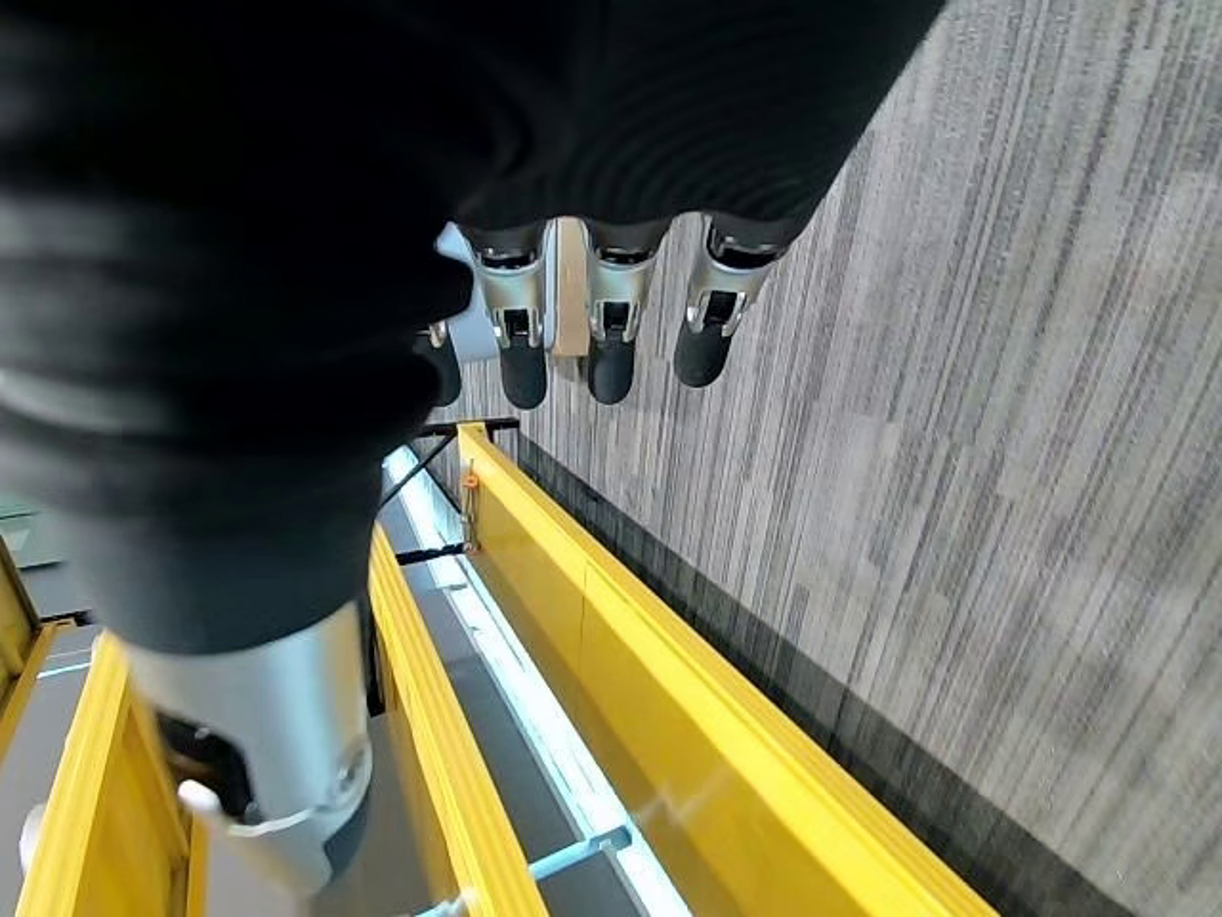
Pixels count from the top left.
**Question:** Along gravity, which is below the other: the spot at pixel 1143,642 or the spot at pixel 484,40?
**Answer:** spot at pixel 1143,642

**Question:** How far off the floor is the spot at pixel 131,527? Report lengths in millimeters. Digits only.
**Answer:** 622

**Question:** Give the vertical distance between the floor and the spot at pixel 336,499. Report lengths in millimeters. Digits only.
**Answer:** 606

